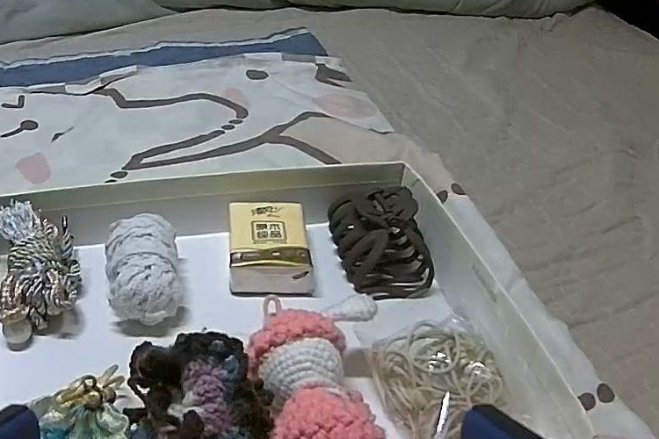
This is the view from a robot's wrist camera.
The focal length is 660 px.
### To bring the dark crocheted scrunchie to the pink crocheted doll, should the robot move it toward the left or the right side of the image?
right

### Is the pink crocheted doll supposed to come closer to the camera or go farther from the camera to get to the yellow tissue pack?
farther

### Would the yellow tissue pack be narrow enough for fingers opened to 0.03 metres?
no

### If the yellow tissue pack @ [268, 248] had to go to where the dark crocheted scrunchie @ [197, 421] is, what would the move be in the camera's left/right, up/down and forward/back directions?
left by 0.034 metres; down by 0.076 metres; back by 0.154 metres

